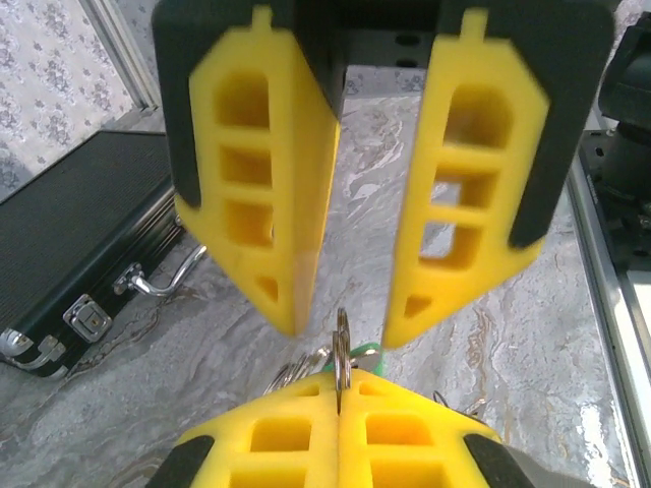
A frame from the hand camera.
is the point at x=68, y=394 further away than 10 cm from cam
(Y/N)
Y.
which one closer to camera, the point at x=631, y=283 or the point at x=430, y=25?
The point at x=430, y=25.
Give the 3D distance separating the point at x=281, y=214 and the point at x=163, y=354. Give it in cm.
Approx. 30.9 cm.
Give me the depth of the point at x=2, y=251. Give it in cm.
Approx. 37.2 cm.
